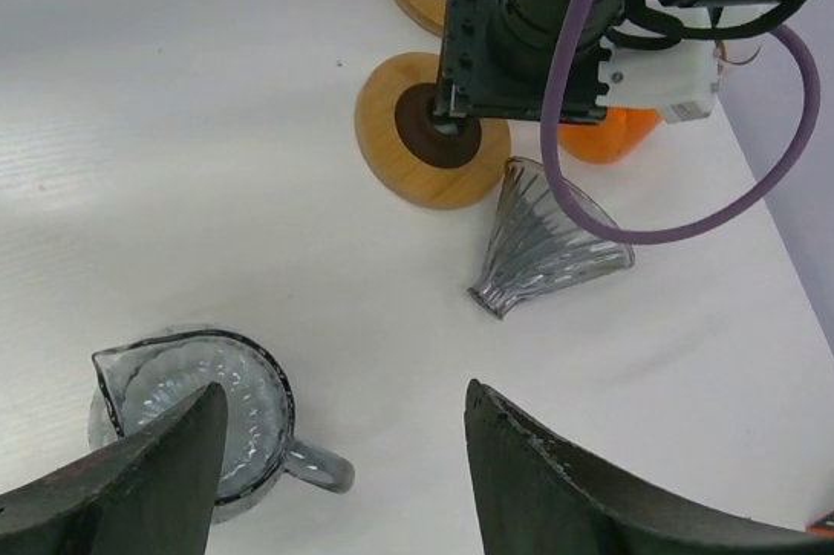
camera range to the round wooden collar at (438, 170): 42 cm
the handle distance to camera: 28 cm
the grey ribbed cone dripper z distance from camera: 42 cm
